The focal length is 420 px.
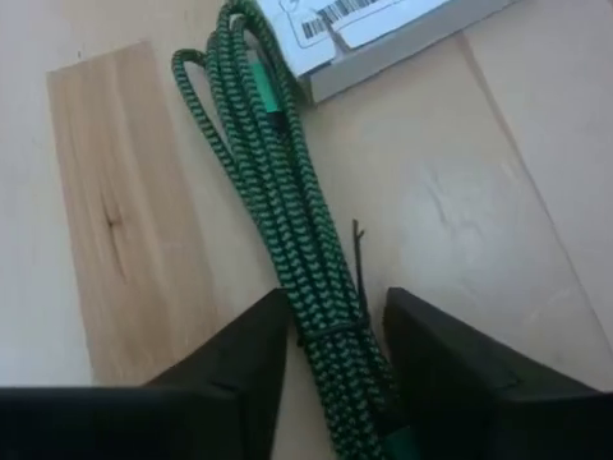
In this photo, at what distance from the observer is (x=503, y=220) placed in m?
0.112

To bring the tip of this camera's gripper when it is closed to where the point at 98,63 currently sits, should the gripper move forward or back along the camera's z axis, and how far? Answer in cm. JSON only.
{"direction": "forward", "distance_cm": 2.3}

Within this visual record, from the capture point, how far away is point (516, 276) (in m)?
0.108

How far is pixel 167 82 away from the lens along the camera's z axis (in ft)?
0.422

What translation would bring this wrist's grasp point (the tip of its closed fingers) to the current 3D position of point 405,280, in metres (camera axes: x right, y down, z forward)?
(0.017, -0.006, 0.001)

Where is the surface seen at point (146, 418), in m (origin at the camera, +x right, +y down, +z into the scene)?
(-0.014, 0.016, 0.036)

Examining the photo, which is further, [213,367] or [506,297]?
[506,297]

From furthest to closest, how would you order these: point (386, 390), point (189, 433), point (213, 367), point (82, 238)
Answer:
1. point (82, 238)
2. point (386, 390)
3. point (213, 367)
4. point (189, 433)

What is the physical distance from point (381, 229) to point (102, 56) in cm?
10.4

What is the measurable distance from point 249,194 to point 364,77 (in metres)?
0.050

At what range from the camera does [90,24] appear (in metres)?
0.136

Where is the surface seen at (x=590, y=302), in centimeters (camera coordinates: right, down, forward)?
(7.2, 1.8, 10.6)

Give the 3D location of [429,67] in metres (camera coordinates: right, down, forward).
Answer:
(0.036, -0.048, 0.123)

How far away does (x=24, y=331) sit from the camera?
11.6 cm

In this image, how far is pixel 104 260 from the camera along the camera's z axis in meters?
0.118

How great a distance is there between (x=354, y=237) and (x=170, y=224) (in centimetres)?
5.3

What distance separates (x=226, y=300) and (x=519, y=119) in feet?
0.314

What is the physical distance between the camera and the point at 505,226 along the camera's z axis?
0.365 feet

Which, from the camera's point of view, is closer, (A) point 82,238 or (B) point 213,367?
(B) point 213,367

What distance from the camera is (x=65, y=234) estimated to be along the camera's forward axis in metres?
0.121

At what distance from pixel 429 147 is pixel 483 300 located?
0.044 meters

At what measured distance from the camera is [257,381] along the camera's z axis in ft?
0.216

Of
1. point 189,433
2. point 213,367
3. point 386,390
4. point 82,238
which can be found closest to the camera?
point 189,433

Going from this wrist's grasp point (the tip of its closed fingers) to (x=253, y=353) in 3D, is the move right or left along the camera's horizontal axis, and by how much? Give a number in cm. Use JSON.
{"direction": "left", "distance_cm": 1.8}

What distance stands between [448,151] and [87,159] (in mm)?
107

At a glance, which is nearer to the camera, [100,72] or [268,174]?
[268,174]

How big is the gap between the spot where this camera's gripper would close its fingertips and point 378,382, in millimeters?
22
